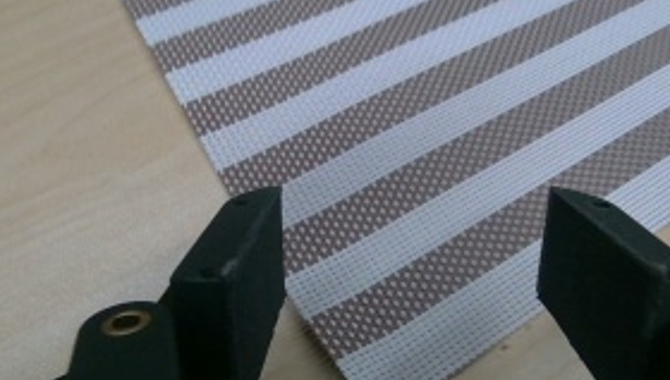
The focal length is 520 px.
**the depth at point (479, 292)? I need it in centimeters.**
Around 12.2 centimeters.

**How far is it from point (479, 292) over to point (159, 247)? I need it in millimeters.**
Around 78 millimeters.

